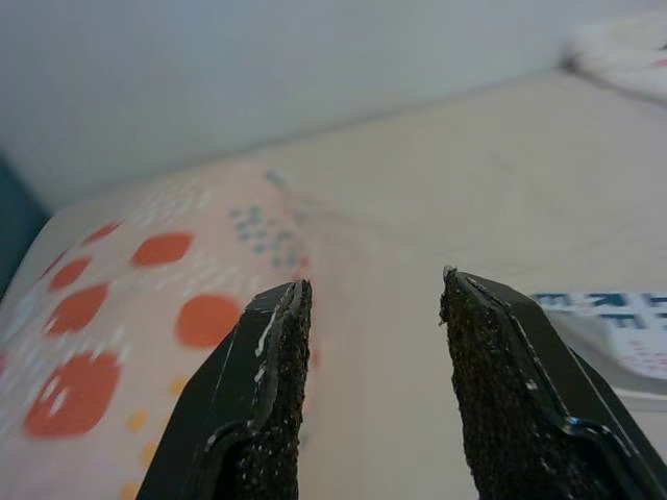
camera-to-spot at (648, 373) distance: 40 centimetres
d(the spot at (464, 360), the spot at (159, 303)): 35 centimetres
the spot at (95, 267) depth: 44 centimetres
greater camera distance (the spot at (350, 399), the spot at (556, 397)): The spot at (350, 399)
the spot at (95, 267) distance from the spot at (350, 399): 30 centimetres
camera range to the spot at (594, 279): 51 centimetres
